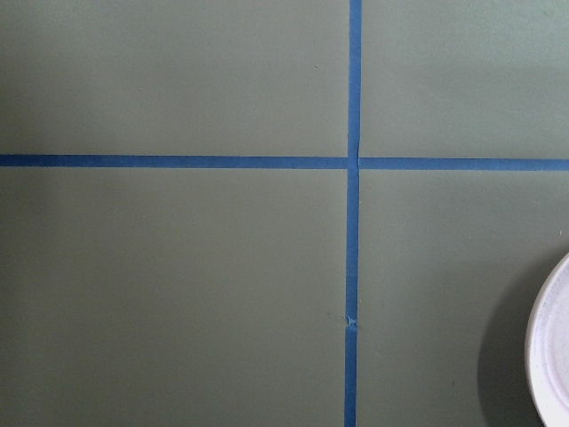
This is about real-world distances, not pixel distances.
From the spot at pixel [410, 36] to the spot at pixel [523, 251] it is 0.205 m.
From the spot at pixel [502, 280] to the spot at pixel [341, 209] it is 0.151 m.
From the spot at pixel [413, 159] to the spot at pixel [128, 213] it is 0.242 m.
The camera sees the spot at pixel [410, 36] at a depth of 0.343 m.
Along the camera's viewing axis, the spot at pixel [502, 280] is 0.352 m out.
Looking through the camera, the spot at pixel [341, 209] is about 0.347 m away.
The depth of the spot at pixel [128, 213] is 0.343 m.
